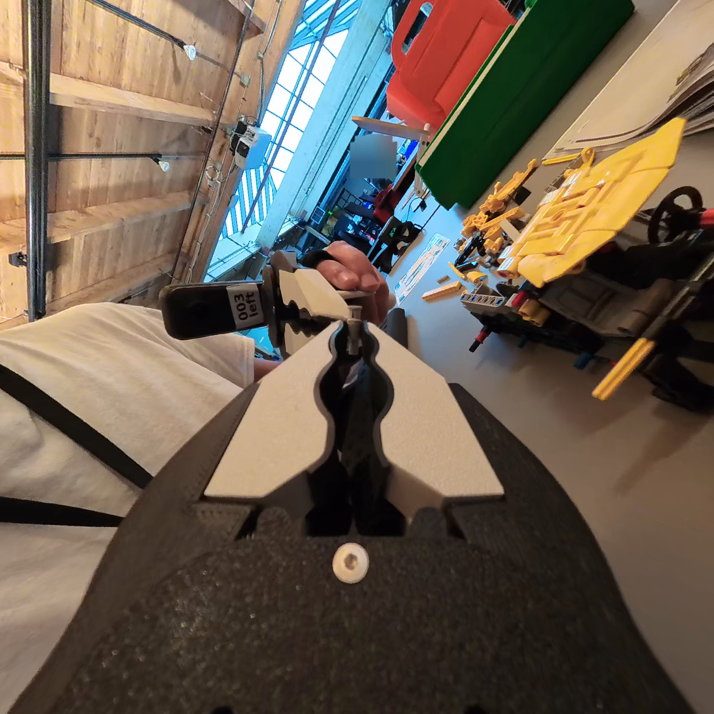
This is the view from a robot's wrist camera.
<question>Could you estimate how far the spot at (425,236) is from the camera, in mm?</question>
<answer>Approximately 664 mm.</answer>
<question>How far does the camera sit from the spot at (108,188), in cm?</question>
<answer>352 cm.</answer>
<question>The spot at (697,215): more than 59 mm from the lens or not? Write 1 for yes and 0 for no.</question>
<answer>1</answer>
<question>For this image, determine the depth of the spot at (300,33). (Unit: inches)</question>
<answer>195 in.</answer>
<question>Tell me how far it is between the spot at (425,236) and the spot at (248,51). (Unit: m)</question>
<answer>~5.35 m</answer>
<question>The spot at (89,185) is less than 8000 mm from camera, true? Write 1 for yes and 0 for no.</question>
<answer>1</answer>
